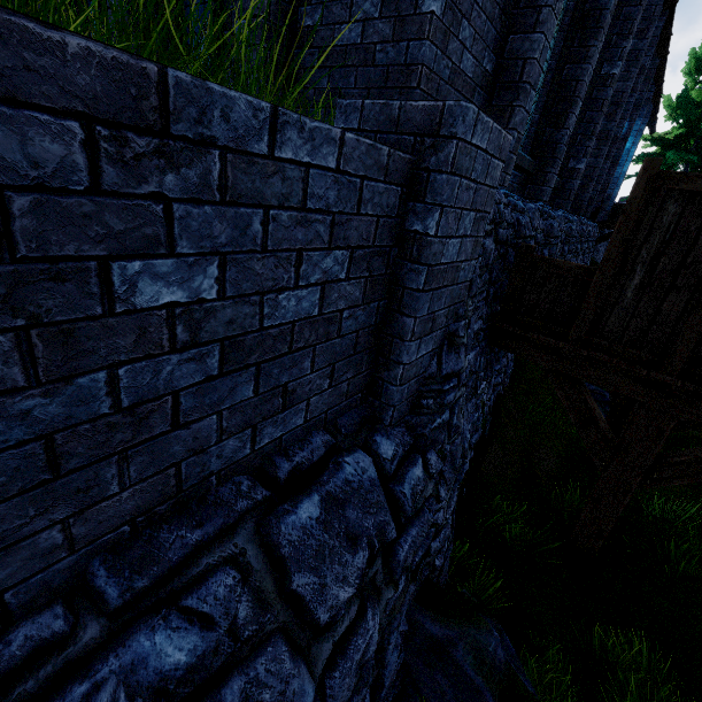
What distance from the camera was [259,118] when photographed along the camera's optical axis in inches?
54.3

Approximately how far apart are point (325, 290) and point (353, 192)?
54 cm

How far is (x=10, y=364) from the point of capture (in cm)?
105

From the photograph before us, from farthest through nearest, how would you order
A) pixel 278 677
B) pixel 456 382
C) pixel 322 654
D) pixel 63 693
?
pixel 456 382
pixel 322 654
pixel 278 677
pixel 63 693

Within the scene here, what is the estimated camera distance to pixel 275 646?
1766 millimetres

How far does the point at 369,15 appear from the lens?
3.56 metres

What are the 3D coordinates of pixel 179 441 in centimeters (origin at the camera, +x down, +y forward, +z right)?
(40, 164, -76)

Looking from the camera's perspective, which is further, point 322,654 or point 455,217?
point 455,217

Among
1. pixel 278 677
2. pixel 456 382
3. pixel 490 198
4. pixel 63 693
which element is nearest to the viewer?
pixel 63 693

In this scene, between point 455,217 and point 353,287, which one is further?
point 455,217

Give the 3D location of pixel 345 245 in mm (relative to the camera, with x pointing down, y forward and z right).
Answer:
(-597, 2067, -32)

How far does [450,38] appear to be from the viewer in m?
3.57

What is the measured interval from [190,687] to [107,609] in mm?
450

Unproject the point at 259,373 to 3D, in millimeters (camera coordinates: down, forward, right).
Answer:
(117, 1891, -472)

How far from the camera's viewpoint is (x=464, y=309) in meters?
3.33

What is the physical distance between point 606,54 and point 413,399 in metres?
10.2

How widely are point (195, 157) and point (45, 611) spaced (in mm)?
1717

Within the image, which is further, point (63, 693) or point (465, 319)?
point (465, 319)

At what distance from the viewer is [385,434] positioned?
2.89m

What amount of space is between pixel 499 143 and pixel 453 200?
704 millimetres

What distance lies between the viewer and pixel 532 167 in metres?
6.65

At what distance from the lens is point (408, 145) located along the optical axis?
2.33 m

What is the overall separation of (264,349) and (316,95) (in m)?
3.65
